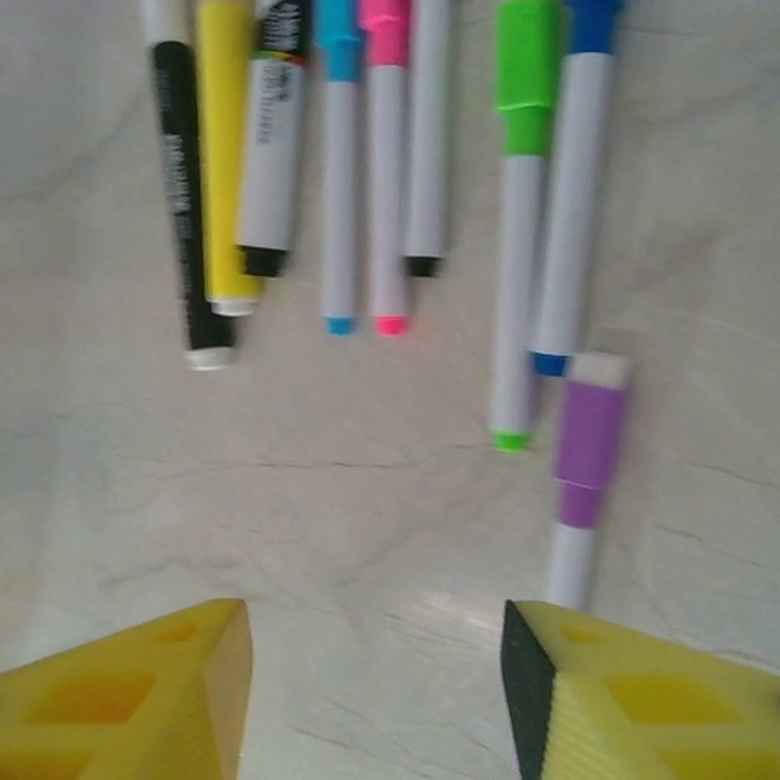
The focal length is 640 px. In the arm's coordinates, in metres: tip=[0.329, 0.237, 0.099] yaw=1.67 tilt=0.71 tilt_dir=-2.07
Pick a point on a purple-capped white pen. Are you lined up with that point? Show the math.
Purple-capped white pen: pixel (590, 439)
Spot straight below the gripper: (562, 513)
Offset right in the picture ≈ 0.008 m
Offset up in the picture ≈ 0.018 m
Picture right, in the arm's axes = (cos(yaw), sin(yaw)) = (cos(1.67), sin(1.67)) = (-0.099, 0.995)
Picture up, in the arm's axes = (-sin(yaw), cos(yaw)) = (-0.995, -0.099)
Move = offset right * picture right + offset up * picture up = 0.008 * (-0.099, 0.995) + 0.018 * (-0.995, -0.099) = (-0.019, 0.006) m
New position = tip + move = (0.329, 0.237) + (-0.019, 0.006) = (0.310, 0.243) m
Distance to move = sqrt((-0.019)^2 + 0.006^2) = 0.01992 m
Lined up (within 0.02 m)? 0.01992 < 0.02, so yes
